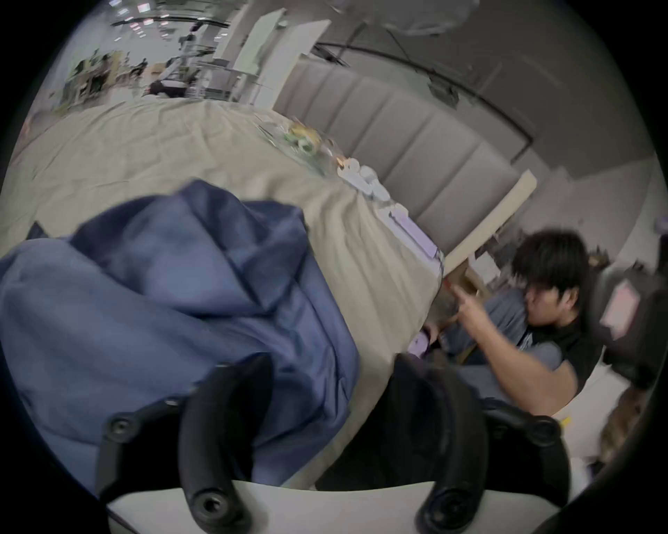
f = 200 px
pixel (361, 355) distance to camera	7.2 in
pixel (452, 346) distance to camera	22.0 in
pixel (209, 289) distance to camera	4.1 in
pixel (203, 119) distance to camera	14.4 in
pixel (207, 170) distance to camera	9.3 in
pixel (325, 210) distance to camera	12.9 in
